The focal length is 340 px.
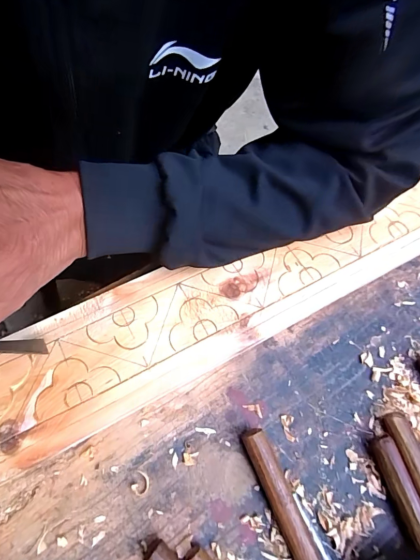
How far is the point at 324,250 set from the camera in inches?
13.31

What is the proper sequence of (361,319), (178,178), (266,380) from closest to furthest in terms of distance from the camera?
(178,178) < (266,380) < (361,319)

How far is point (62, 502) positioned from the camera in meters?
0.237

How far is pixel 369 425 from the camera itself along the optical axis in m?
0.305

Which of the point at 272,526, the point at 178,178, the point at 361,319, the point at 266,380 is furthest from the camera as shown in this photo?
the point at 361,319

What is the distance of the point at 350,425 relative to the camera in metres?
0.301

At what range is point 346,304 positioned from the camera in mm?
354

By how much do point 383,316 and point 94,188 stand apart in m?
0.295

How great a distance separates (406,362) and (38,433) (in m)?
0.320

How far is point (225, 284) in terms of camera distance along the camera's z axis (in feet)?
0.997

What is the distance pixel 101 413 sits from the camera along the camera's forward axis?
24.3 cm

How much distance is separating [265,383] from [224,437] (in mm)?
58

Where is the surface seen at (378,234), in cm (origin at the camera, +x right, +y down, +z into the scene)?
(16.4, -4.6, 36.1)

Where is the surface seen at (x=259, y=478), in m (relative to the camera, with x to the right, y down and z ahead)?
(0.035, 0.149, 0.261)

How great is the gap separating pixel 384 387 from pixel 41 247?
1.000 ft

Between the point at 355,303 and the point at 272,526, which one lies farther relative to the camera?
the point at 355,303

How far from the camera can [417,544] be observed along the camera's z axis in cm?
26.2

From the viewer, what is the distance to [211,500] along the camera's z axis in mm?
257

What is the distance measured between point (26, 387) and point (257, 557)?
20.7 cm

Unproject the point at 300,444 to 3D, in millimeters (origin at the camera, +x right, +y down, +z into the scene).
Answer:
(70, 133, 287)

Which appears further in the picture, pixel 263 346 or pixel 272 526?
pixel 263 346

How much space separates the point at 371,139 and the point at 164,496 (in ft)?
0.955
